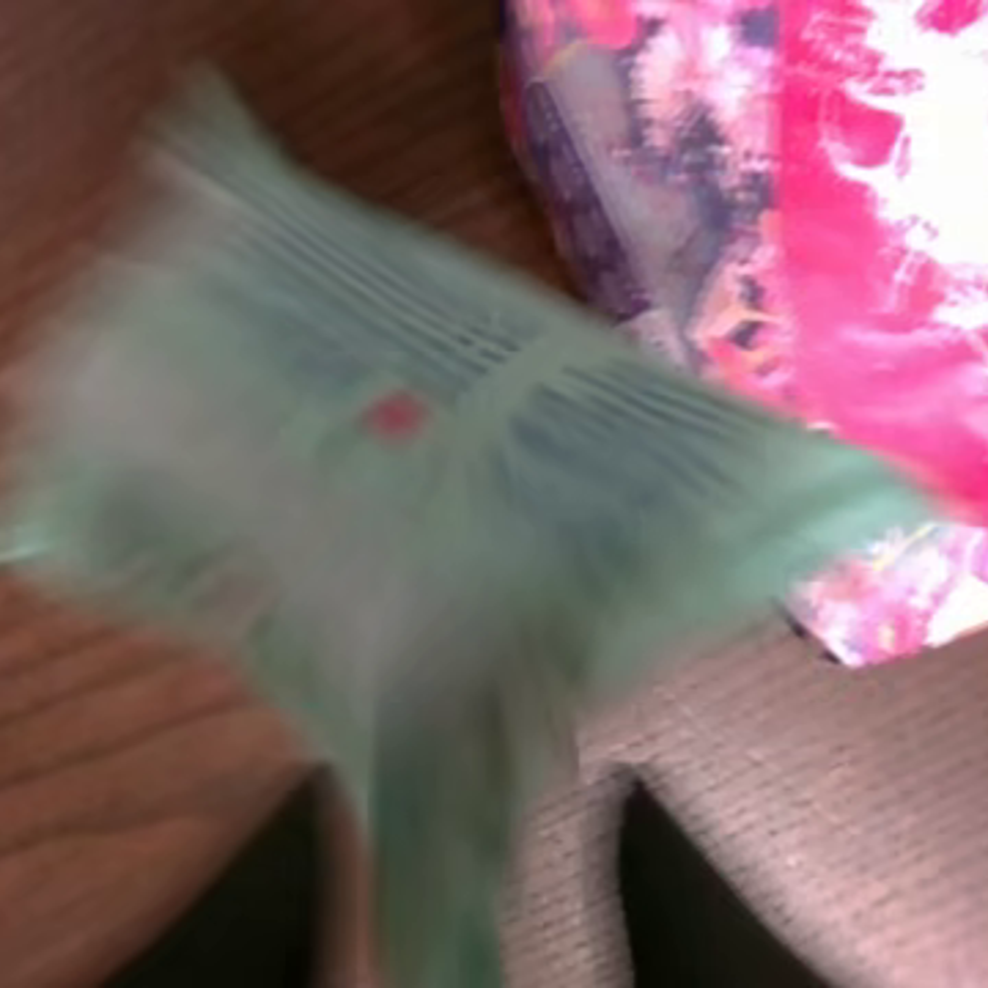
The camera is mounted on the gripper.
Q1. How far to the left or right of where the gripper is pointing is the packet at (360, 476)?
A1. 1.8 centimetres to the left

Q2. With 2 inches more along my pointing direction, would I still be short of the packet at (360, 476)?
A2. yep

